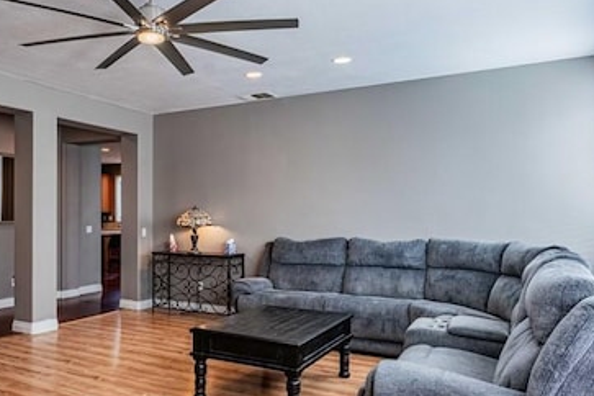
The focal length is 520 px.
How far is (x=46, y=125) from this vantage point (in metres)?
5.45

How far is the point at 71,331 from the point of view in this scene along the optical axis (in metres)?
5.41

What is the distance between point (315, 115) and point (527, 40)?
93.4 inches

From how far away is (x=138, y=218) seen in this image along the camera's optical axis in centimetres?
694

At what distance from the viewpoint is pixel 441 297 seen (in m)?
5.32

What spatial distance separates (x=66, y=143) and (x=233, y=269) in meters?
3.37

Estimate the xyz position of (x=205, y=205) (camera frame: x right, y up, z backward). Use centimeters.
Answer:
(-126, -10, -692)

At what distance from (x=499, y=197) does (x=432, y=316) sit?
1.63 meters

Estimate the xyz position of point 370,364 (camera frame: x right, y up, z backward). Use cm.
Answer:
(62, -147, -474)

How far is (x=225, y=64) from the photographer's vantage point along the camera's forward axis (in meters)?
4.94

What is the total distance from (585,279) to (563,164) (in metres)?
3.07

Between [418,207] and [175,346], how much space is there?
2961 millimetres

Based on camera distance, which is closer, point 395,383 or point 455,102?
point 395,383

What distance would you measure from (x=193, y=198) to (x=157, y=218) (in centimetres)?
66

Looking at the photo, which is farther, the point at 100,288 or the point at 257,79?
the point at 100,288

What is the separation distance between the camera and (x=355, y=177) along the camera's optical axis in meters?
6.16

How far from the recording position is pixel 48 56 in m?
4.44

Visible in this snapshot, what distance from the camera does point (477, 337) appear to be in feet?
11.9

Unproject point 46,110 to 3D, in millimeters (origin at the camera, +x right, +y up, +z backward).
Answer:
(-2790, 980, -5451)

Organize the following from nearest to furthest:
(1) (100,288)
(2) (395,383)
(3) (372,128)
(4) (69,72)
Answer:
(2) (395,383)
(4) (69,72)
(3) (372,128)
(1) (100,288)

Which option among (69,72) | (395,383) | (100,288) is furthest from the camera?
(100,288)

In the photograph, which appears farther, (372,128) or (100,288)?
(100,288)

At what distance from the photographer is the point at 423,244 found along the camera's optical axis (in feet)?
18.6
